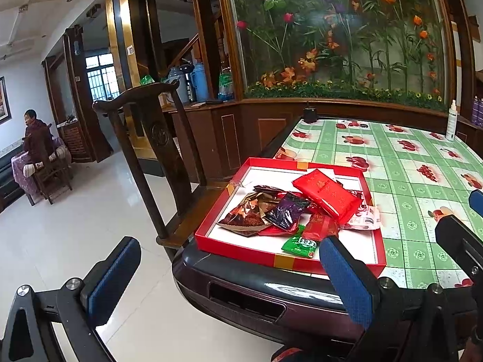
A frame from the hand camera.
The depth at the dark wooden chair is 31 in.
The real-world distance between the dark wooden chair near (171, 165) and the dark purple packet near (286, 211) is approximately 23 in.
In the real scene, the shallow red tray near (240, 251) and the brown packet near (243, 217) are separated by 2 in, point to point.
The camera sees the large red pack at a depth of 12 in.
